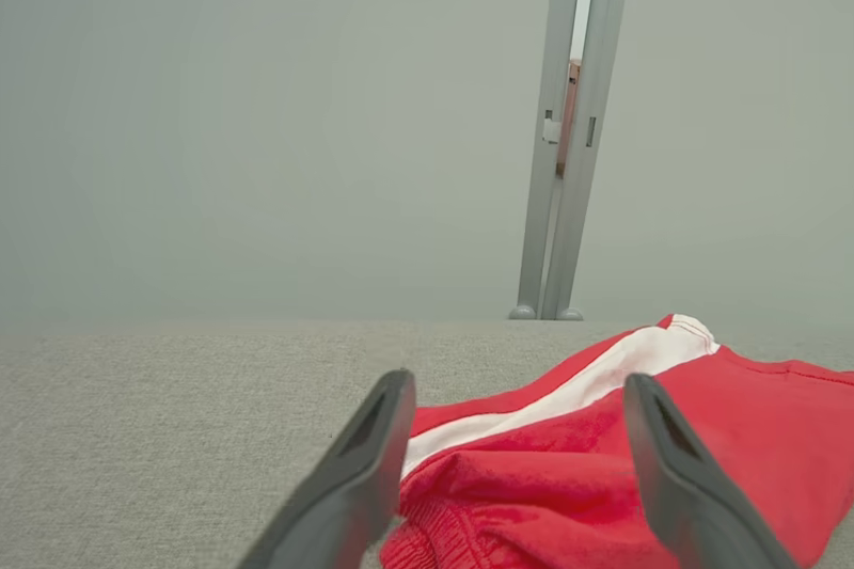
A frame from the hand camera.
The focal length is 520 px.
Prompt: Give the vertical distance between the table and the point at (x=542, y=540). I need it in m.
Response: ~0.059 m

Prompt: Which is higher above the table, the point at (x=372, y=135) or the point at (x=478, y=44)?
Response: The point at (x=478, y=44)

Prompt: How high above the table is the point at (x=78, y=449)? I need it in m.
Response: ~0.000 m

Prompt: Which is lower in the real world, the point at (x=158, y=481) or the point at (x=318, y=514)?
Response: The point at (x=158, y=481)

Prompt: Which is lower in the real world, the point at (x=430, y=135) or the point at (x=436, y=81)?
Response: The point at (x=430, y=135)

